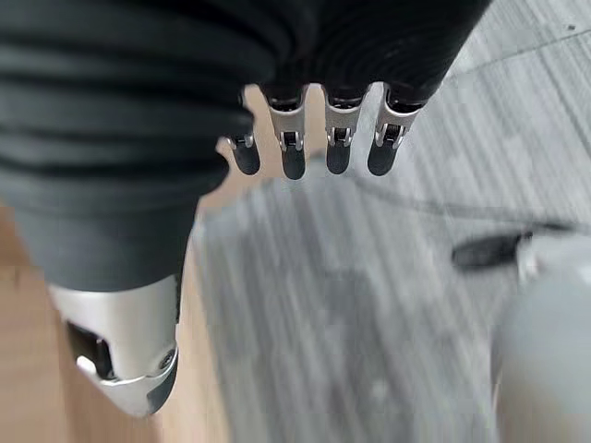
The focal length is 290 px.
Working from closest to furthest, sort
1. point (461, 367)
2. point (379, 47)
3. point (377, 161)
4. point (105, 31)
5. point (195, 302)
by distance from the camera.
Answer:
1. point (105, 31)
2. point (379, 47)
3. point (377, 161)
4. point (461, 367)
5. point (195, 302)

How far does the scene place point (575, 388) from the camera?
0.175m

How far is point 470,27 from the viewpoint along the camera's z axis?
0.071 metres

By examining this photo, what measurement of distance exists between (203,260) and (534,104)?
76.0 cm

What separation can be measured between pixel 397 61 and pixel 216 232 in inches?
25.39

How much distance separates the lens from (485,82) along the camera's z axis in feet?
1.933

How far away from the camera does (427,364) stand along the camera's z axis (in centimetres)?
54.3

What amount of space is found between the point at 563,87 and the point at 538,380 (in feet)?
2.137

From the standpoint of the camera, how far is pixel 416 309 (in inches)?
22.13

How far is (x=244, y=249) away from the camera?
668 millimetres

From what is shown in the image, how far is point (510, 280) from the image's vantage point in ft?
1.747

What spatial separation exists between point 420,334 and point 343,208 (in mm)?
290

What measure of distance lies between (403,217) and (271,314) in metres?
0.344

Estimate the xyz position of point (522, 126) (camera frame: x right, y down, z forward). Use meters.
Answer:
(0.468, -0.212, 0.562)

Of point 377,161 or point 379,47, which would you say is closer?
point 379,47

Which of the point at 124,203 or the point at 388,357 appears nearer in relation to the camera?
the point at 124,203

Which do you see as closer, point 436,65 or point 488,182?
point 436,65

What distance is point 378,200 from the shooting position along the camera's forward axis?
611 millimetres

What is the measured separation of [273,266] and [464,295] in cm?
37.6

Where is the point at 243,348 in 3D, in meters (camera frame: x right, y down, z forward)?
(-0.084, 0.246, 0.631)

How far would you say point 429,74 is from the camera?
0.086 metres

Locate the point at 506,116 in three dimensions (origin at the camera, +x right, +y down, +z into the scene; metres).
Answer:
(0.444, -0.235, 0.571)

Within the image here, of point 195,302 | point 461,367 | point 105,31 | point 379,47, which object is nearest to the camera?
point 105,31
